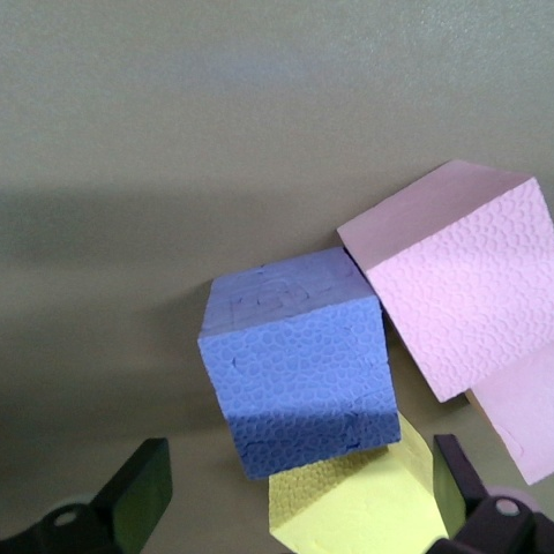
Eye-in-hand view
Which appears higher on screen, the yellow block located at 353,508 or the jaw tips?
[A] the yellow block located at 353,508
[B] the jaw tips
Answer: B
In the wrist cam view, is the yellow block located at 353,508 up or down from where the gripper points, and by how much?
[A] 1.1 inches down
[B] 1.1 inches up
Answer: A
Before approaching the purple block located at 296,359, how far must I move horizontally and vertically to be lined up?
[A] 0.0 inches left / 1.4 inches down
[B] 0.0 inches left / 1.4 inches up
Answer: B
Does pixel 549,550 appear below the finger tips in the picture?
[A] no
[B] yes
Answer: B
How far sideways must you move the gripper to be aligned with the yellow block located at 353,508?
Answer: 0.7 inches right
